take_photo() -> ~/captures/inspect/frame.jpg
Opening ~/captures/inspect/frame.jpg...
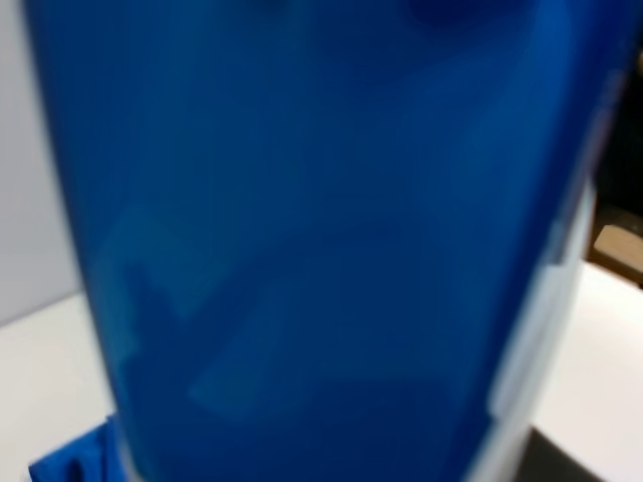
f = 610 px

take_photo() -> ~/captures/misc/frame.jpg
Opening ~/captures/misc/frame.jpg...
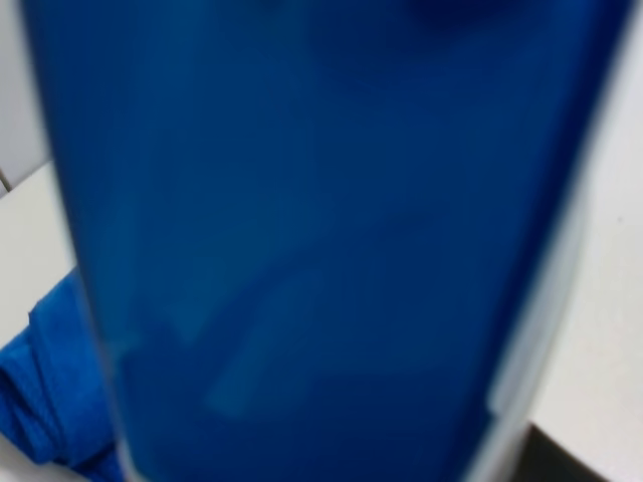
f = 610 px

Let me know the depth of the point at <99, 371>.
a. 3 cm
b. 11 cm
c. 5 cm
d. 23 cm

d

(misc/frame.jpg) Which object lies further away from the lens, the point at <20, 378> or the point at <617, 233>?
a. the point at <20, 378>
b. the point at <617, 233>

b

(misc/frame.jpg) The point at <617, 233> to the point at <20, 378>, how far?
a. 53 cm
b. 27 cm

b

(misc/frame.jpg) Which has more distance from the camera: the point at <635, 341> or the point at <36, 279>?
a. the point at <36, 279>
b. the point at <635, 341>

a

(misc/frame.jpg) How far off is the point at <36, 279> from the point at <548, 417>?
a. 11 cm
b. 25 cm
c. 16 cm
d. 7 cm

b

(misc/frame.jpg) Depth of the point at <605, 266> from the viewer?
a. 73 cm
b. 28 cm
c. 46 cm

b

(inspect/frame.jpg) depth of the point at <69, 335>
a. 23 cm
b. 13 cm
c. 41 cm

c

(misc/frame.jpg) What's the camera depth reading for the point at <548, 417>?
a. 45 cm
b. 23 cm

b

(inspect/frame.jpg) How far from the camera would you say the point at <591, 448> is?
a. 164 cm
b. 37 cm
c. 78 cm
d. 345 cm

b

